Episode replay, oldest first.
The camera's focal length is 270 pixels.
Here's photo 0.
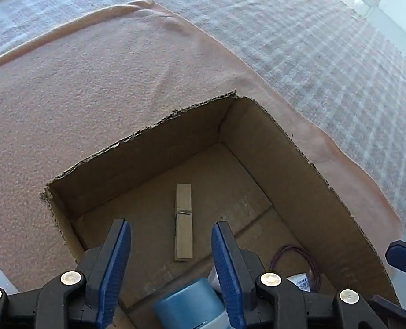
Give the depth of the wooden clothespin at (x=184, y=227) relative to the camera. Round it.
21 cm
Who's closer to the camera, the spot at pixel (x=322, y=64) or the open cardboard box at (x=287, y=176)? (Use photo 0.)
The open cardboard box at (x=287, y=176)
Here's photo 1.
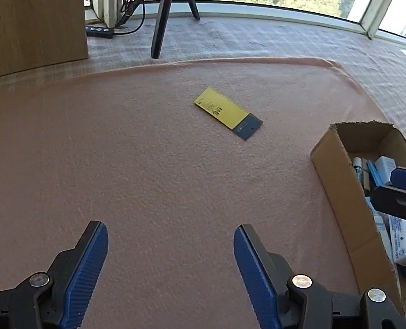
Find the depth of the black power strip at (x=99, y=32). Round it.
47 cm
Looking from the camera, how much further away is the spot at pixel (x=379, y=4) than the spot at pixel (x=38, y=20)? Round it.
41 cm
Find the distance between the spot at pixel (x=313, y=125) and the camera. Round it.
44 cm
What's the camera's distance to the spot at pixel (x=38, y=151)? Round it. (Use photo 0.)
23 cm
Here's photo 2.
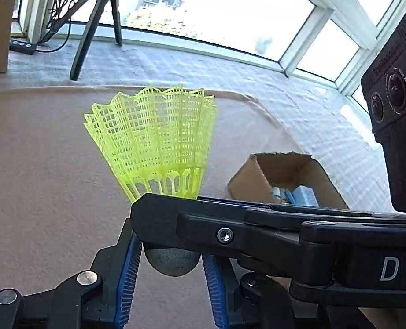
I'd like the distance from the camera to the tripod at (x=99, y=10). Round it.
38 cm
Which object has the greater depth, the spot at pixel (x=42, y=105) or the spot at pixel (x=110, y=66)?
The spot at pixel (x=110, y=66)
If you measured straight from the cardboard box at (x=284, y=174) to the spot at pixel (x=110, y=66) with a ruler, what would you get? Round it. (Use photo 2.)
39 cm
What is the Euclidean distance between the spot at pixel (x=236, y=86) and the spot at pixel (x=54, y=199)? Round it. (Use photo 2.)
58 cm
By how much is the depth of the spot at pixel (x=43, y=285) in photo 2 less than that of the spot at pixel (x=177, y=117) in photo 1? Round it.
19 cm
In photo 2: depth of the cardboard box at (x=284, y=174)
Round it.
47 cm
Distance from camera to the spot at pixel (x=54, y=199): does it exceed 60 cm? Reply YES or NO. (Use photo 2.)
NO
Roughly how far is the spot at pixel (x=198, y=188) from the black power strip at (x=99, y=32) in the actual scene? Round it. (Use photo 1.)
38 cm
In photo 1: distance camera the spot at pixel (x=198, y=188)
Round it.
33 cm
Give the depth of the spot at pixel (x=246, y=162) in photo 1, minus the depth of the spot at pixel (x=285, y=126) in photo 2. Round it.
-33 cm
